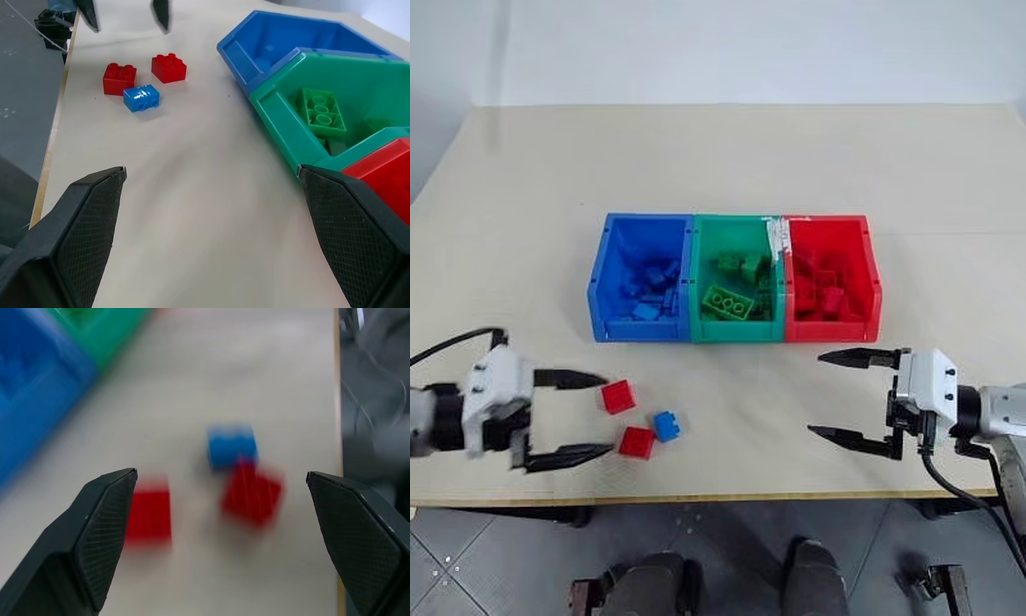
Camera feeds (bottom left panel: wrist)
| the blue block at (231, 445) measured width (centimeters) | 3 |
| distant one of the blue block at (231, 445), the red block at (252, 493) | blue block |
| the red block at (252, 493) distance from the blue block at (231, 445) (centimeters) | 4 |
